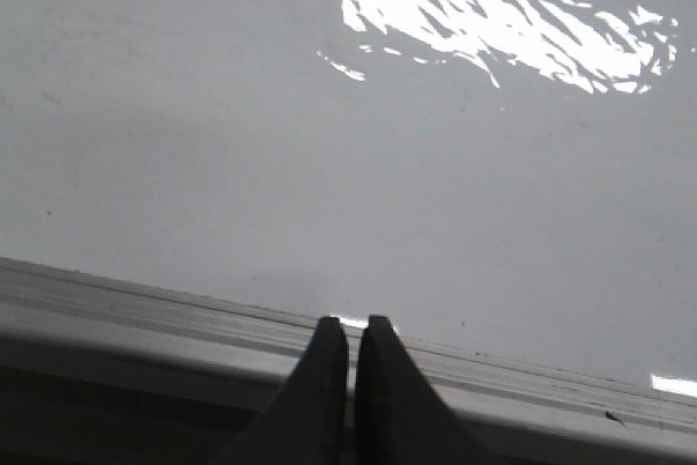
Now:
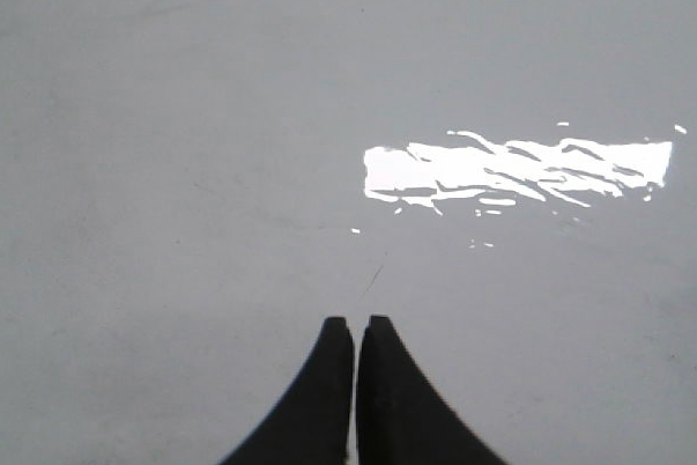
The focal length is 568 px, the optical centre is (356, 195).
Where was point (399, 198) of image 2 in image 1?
out of view
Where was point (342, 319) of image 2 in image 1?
on the gripper
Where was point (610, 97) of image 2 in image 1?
out of view
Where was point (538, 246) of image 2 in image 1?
out of view
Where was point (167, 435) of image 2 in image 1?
[131, 50]
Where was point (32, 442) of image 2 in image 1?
out of view
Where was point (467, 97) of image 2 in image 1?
out of view
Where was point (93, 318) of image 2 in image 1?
out of view
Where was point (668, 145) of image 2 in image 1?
out of view
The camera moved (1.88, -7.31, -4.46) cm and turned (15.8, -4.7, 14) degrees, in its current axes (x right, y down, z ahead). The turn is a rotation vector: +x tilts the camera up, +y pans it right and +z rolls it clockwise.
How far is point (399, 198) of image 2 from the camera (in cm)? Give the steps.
Same point in image 1: out of view, so can't triangulate
Estimated depth: about 26.3 cm
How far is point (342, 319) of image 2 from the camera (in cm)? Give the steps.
Same point in image 1: it moves with the camera, so can't triangulate
Estimated depth: about 10.8 cm
